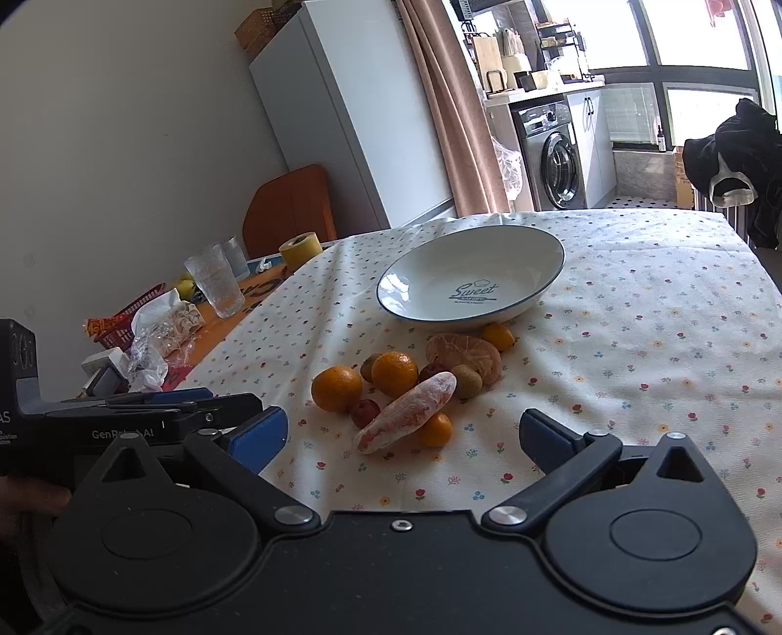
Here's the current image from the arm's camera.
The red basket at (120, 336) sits 63.2 cm from the camera.
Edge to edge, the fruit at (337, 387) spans 4.4 cm.
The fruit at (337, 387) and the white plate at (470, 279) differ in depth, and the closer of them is the fruit.
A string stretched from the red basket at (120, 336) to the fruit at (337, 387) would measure 66.2 cm.
